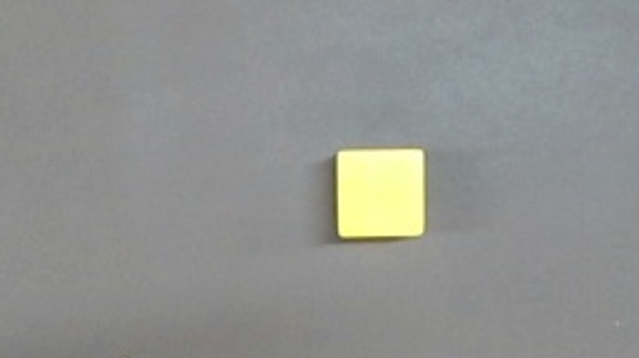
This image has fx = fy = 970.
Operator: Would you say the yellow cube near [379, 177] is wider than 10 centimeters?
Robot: no
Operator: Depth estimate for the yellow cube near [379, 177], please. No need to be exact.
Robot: 56 centimeters
